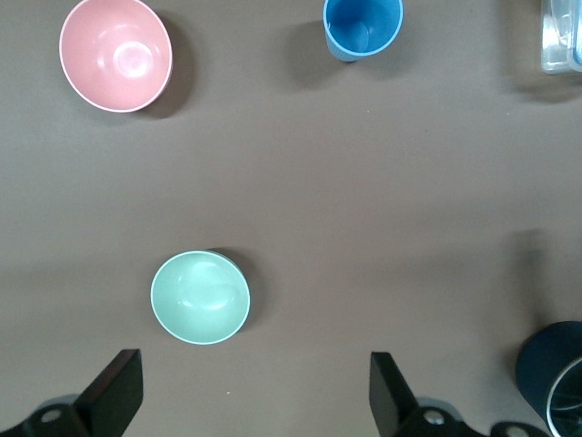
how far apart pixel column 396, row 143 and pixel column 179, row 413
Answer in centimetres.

Roughly 53.9 cm.

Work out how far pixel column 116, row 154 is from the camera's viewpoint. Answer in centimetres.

Roughly 53.9 cm.

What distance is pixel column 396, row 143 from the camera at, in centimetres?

Roughly 53.6 cm.

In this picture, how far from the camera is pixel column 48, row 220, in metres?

Roughly 0.557 m.

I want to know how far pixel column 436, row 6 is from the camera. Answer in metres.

Roughly 0.502 m.

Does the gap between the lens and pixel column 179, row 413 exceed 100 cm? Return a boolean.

False

